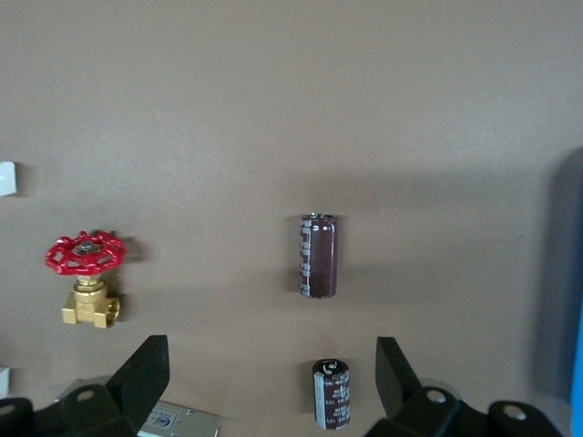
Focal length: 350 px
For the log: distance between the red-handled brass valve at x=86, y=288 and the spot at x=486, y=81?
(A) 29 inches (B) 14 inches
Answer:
(B)
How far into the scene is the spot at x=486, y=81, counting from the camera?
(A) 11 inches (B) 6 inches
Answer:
(A)
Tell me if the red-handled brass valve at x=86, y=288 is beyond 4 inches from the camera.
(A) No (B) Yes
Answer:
(B)
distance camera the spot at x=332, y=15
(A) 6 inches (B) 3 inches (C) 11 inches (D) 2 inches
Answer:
(C)
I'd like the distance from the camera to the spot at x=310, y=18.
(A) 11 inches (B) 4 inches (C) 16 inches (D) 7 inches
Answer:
(A)
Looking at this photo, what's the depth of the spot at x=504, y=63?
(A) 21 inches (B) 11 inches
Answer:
(B)
